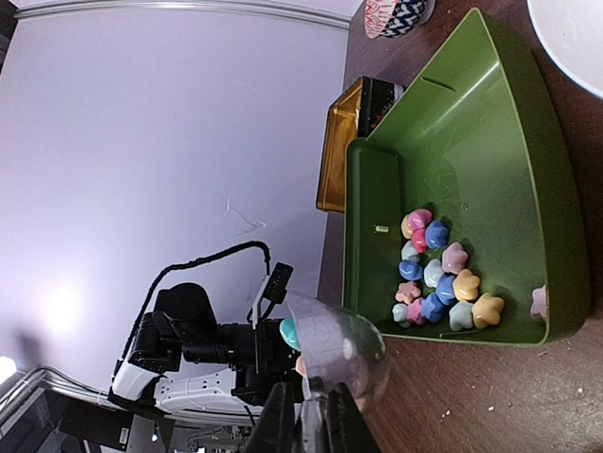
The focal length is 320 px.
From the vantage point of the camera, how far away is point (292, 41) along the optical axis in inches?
26.24

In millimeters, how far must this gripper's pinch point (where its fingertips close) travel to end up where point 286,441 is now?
32

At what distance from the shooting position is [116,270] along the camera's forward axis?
0.646 m

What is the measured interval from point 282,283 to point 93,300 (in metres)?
0.540

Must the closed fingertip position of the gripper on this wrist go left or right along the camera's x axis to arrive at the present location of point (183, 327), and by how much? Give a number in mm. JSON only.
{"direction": "left", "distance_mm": 146}

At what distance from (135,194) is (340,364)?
673 mm

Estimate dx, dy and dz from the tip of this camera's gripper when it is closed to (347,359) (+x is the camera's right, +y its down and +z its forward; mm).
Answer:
(13, -6, 15)

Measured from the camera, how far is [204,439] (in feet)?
3.794

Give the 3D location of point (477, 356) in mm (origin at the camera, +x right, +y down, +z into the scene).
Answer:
(122, 94, 192)

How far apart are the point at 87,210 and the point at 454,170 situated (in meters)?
0.736

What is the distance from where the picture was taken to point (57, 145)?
23.28 inches

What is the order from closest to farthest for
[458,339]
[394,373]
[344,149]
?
[458,339] → [394,373] → [344,149]

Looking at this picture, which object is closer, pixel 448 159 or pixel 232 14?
pixel 448 159

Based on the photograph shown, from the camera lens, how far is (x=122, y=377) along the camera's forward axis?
44.3cm

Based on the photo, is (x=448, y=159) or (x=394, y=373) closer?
(x=448, y=159)

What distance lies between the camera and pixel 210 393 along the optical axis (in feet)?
1.596

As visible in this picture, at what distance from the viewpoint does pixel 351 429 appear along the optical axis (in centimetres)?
6.4

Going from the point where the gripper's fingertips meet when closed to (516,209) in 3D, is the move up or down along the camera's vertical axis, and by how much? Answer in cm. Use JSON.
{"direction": "up", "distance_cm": 6.4}

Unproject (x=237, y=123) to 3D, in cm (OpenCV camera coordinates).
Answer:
(-14.9, -22.1, 66.5)

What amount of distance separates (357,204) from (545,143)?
0.640 feet

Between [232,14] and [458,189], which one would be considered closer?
[458,189]

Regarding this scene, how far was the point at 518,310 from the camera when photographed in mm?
160

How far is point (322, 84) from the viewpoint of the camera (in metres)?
0.687

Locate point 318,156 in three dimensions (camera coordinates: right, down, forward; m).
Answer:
(0.028, -0.151, 0.699)

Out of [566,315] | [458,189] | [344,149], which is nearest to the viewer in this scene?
[566,315]

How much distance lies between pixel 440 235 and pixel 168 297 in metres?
0.307

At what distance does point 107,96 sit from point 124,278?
427 millimetres
